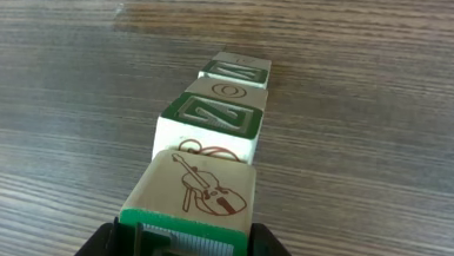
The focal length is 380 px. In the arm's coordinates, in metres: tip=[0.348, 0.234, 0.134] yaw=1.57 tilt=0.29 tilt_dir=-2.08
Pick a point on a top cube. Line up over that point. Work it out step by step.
Top cube: pixel (236, 67)
Where the gripper would land: (183, 242)
Error right in the image: about -0.003 m
Error up in the image: about 0.023 m
Image right, in the arm's axes = (cos(yaw), sin(yaw)) = (cos(1.57), sin(1.57)) = (0.001, 1.000)
Image up, in the arm's axes = (-sin(yaw), cos(yaw)) = (-1.000, 0.001)
Move = error right * image right + error up * image up = -0.003 * (0.001, 1.000) + 0.023 * (-1.000, 0.001) = (-0.023, -0.003) m
Goal = tip + move = (0.348, 0.234) + (-0.023, -0.003) = (0.325, 0.231) m
Distance to move = sqrt((-0.023)^2 + (-0.003)^2) = 0.023 m
Already lined up (within 0.02 m)? 0.023 >= 0.02, so no
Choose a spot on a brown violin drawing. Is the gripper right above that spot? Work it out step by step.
Brown violin drawing: pixel (218, 201)
Where the gripper would land: (183, 242)
Error right in the image: about 0.007 m
Error up in the image: about 0.011 m
Image right, in the arm's axes = (cos(yaw), sin(yaw)) = (cos(1.57), sin(1.57)) = (0.001, 1.000)
Image up, in the arm's axes = (-sin(yaw), cos(yaw)) = (-1.000, 0.001)
Move = error right * image right + error up * image up = 0.007 * (0.001, 1.000) + 0.011 * (-1.000, 0.001) = (-0.011, 0.007) m
Goal = tip + move = (0.348, 0.234) + (-0.011, 0.007) = (0.337, 0.241) m
Distance to move = sqrt((-0.011)^2 + 0.007^2) = 0.013 m
Lined up (within 0.02 m)? 0.013 < 0.02, so yes
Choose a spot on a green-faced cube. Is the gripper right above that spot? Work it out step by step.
Green-faced cube: pixel (186, 210)
Where the gripper would land: (183, 242)
Error right in the image: about 0.001 m
Error up in the image: about 0.011 m
Image right, in the arm's axes = (cos(yaw), sin(yaw)) = (cos(1.57), sin(1.57)) = (0.001, 1.000)
Image up, in the arm's axes = (-sin(yaw), cos(yaw)) = (-1.000, 0.001)
Move = error right * image right + error up * image up = 0.001 * (0.001, 1.000) + 0.011 * (-1.000, 0.001) = (-0.011, 0.001) m
Goal = tip + move = (0.348, 0.234) + (-0.011, 0.001) = (0.337, 0.235) m
Distance to move = sqrt((-0.011)^2 + 0.001^2) = 0.011 m
Lined up (within 0.02 m)? 0.011 < 0.02, so yes
